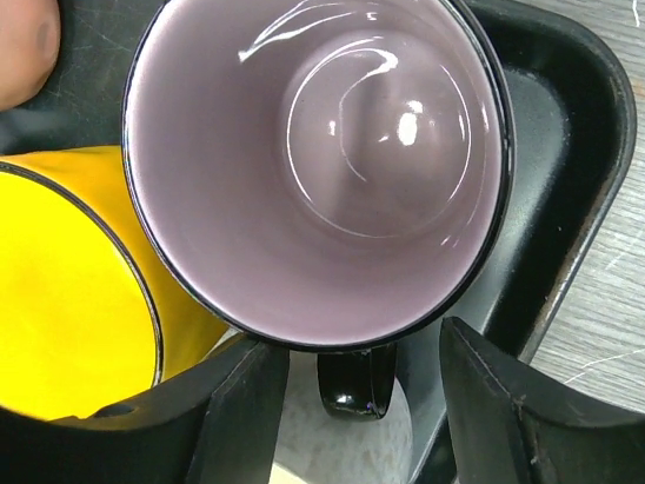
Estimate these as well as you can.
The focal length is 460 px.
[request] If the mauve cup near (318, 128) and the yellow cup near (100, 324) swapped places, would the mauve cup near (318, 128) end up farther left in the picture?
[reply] yes
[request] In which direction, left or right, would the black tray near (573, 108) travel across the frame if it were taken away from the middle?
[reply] right
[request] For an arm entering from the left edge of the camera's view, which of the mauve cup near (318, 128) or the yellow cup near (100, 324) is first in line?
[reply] the yellow cup
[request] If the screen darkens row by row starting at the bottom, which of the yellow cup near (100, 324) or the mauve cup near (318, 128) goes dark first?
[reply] the yellow cup
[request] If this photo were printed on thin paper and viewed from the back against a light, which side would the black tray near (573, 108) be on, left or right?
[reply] left
